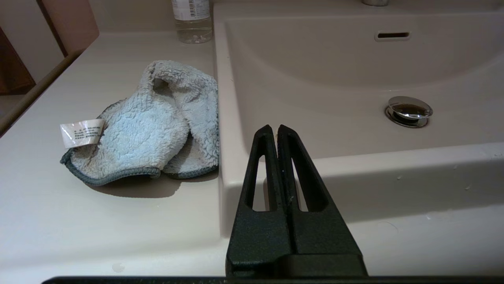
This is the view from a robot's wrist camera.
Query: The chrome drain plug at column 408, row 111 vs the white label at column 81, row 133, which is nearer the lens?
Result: The white label
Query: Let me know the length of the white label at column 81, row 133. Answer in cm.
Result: 3.1 cm
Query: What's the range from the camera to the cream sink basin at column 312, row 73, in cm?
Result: 44.3 cm
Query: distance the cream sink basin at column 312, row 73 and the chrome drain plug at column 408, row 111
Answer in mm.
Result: 163 mm
